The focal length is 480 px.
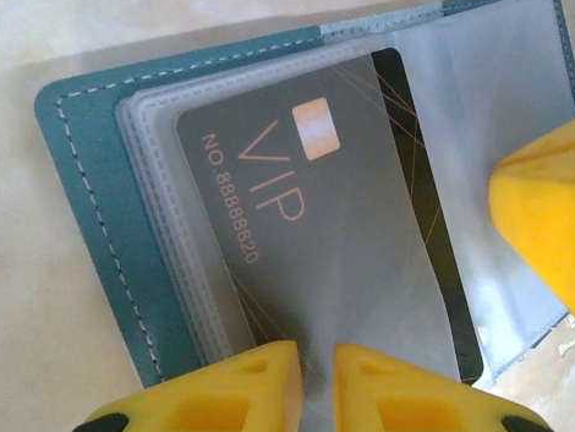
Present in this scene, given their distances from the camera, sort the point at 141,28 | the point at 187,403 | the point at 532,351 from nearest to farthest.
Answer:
1. the point at 187,403
2. the point at 141,28
3. the point at 532,351

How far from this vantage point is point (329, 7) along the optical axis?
11.5 centimetres

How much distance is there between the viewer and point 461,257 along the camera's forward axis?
12.2 cm

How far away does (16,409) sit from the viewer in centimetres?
8.2

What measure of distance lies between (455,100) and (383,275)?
0.174 ft

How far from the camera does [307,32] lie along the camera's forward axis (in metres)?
0.106

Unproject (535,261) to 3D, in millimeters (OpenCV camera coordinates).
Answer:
(58, 11, 110)

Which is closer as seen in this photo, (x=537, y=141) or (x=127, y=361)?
(x=127, y=361)

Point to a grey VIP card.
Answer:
[317,249]

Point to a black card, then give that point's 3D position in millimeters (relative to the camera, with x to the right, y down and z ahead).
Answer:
[415, 187], at (30, -7, 112)

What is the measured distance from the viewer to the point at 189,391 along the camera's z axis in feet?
0.241

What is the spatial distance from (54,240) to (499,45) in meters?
0.129

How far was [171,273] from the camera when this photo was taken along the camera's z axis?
89 millimetres

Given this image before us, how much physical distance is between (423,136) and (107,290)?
0.256ft

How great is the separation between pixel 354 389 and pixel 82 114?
6.4 centimetres

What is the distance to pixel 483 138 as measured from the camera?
0.131m

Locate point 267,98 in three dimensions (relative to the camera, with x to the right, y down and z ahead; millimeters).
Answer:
(-4, -23, 93)

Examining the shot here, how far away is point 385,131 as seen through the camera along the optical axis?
108 mm

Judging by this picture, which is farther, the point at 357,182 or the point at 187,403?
the point at 357,182
